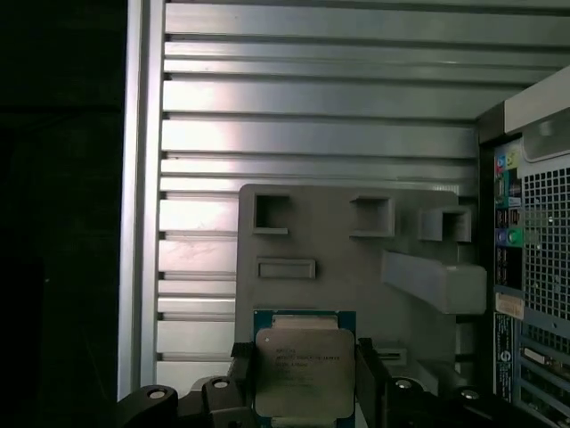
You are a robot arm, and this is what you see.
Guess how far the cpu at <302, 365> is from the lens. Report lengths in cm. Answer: 15.1 centimeters.
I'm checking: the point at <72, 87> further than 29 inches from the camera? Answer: Yes.
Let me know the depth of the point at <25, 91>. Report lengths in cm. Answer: 116.4 centimeters.
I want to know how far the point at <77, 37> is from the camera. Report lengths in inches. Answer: 46.0 inches.
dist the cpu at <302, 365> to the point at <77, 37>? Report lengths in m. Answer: 1.402 meters.
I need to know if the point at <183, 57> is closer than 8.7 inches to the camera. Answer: No.
